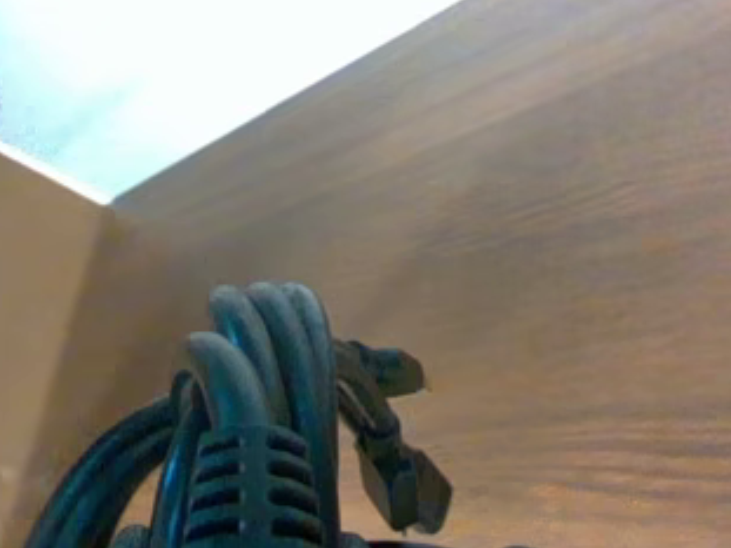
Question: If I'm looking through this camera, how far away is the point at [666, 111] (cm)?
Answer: The z-distance from the camera to the point at [666, 111] is 48.3 centimetres.

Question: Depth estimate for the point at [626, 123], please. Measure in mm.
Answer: The distance from the camera to the point at [626, 123] is 500 millimetres.

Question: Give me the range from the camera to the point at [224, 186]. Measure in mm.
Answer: Seen from the camera, the point at [224, 186] lies at a depth of 857 millimetres.

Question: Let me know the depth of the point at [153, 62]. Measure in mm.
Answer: The point at [153, 62] appears at a camera distance of 811 millimetres.

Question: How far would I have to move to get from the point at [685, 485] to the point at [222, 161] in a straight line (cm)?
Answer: As the crow flies, the point at [685, 485] to the point at [222, 161] is 64.1 centimetres.

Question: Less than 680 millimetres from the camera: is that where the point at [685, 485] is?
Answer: yes

